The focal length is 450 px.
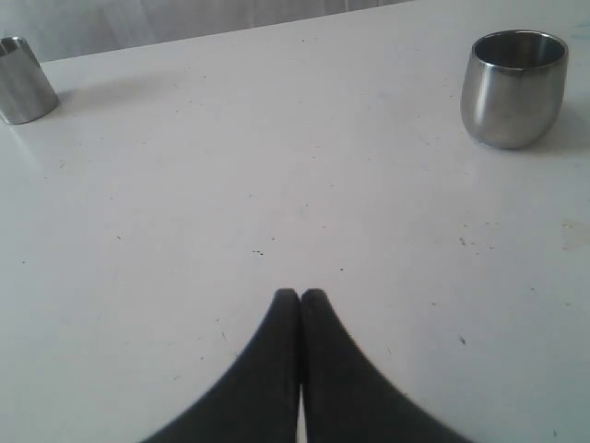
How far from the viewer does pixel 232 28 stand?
0.763 metres

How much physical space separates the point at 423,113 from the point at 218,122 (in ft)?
0.687

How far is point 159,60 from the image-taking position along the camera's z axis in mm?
647

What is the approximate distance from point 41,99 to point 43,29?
0.974 ft

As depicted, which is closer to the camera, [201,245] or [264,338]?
[264,338]

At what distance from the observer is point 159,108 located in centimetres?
52.6

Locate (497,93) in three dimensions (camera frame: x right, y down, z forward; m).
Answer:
(0.152, -0.080, 0.342)

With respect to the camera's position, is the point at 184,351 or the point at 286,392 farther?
the point at 184,351

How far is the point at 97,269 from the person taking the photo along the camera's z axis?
329 mm

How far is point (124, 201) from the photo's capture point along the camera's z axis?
391 mm

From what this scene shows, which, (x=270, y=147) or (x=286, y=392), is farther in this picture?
(x=270, y=147)

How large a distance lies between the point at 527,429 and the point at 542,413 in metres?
0.012

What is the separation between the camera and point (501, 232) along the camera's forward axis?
30.5cm

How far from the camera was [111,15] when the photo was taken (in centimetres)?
74.9

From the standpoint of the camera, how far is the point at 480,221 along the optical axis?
0.315m

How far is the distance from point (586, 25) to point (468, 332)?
46.2cm

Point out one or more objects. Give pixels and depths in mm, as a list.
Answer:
- steel cup (513, 87): 333 mm

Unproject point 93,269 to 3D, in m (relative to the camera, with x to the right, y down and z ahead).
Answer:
(-0.144, 0.049, 0.330)
